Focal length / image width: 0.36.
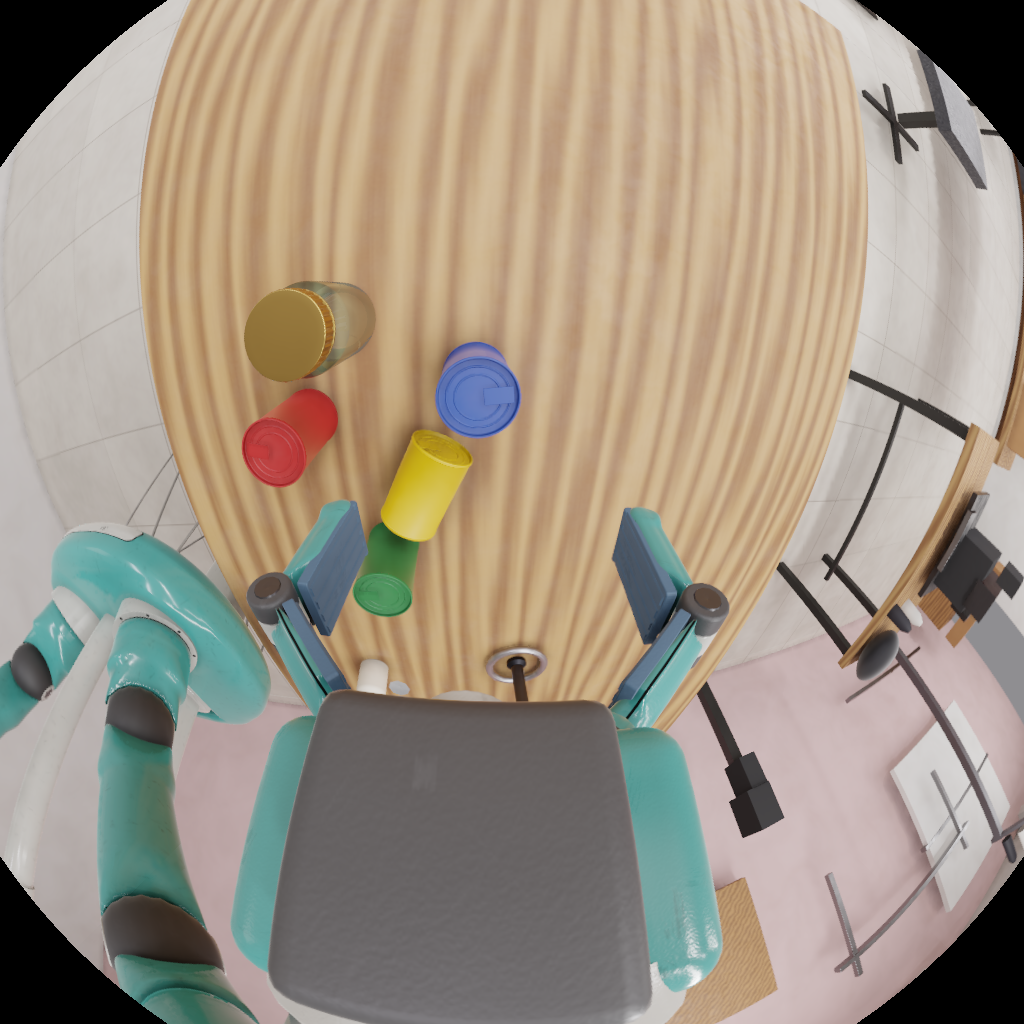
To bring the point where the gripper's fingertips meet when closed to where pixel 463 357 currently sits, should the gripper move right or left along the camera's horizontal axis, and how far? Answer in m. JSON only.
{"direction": "left", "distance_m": 0.030}

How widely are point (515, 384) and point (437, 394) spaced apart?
0.202 feet

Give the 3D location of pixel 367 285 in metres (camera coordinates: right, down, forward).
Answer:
(-0.141, -0.221, 0.298)

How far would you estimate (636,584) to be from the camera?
0.12 m

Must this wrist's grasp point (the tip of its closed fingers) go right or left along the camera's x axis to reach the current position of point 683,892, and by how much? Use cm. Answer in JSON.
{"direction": "right", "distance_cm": 3.1}

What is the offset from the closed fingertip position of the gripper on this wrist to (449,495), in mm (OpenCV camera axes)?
(-55, -23, 240)

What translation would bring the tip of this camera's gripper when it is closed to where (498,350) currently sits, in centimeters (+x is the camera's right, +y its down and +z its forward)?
(-0.5, -17.0, 21.7)

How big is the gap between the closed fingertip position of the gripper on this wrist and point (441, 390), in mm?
179

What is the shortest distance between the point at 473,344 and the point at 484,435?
10.5 centimetres

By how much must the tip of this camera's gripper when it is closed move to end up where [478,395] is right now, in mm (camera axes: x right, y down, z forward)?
(-18, -98, 146)

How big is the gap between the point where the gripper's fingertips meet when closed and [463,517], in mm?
325

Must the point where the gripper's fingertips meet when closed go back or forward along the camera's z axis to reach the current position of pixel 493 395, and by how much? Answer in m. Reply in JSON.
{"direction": "forward", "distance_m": 0.146}

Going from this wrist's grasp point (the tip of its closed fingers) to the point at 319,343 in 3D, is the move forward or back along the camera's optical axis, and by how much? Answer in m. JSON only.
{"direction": "forward", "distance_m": 0.075}

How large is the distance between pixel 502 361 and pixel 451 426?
68mm

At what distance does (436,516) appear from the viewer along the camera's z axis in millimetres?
384

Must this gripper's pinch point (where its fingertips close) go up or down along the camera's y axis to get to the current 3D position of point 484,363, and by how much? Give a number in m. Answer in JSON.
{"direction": "up", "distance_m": 0.120}

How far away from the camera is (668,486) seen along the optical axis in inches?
18.42

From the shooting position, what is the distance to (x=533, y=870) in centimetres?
2.0

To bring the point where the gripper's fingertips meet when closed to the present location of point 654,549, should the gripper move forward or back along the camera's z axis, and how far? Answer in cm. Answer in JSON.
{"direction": "back", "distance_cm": 2.6}

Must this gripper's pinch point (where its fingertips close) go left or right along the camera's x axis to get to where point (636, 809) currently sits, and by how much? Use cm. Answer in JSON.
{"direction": "right", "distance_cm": 2.6}
